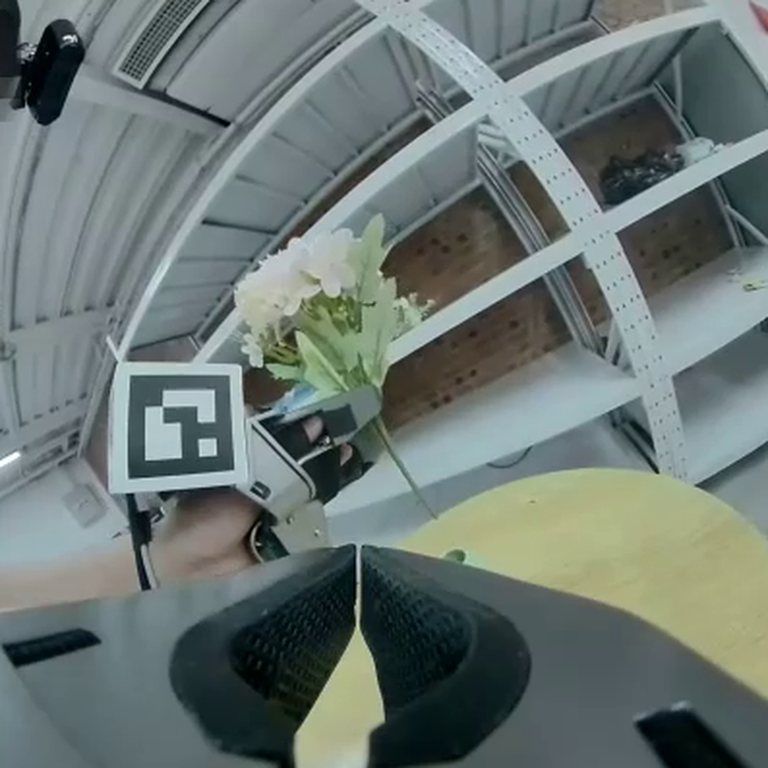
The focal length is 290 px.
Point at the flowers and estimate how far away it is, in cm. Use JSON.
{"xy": [316, 316], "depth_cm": 21.5}
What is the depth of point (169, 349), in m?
2.13
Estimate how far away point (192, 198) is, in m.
1.47
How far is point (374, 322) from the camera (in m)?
0.23
